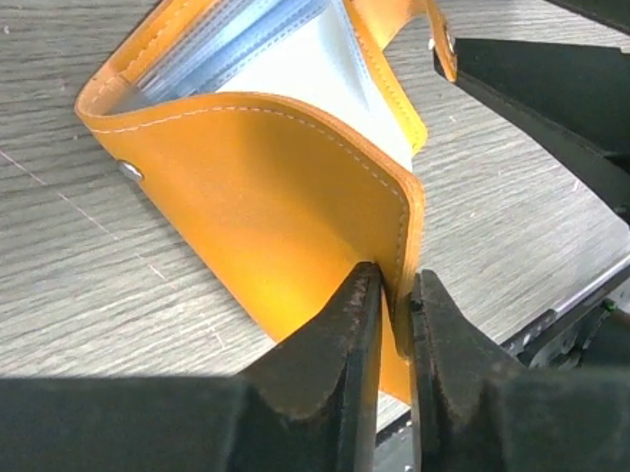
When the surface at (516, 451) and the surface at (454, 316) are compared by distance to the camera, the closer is the surface at (516, 451).
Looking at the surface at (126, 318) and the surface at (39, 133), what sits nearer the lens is the surface at (39, 133).
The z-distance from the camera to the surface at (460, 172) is 257mm.
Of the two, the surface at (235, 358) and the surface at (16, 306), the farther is the surface at (235, 358).
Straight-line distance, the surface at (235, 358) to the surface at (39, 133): 101mm.
